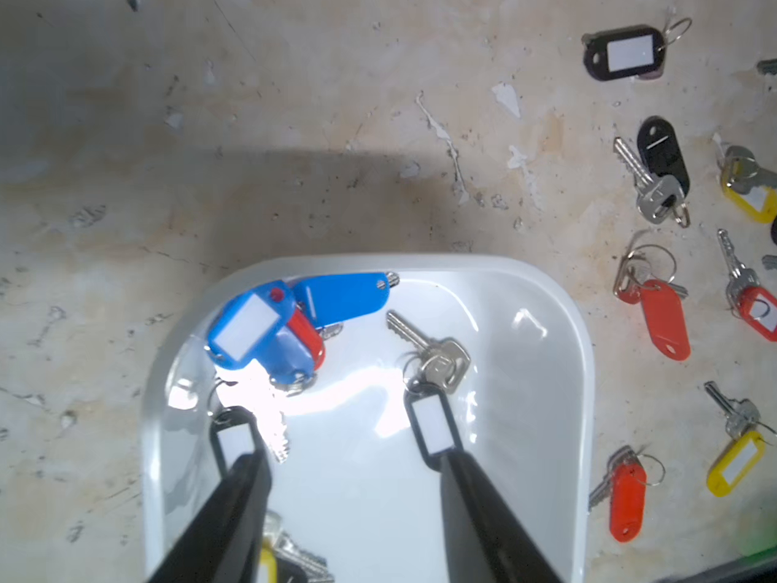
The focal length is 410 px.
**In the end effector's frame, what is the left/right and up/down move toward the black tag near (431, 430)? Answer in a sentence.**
Shift 0.034 m to the right and 0.093 m down.

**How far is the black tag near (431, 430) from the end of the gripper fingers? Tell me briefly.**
Around 0.132 m, I'd say.

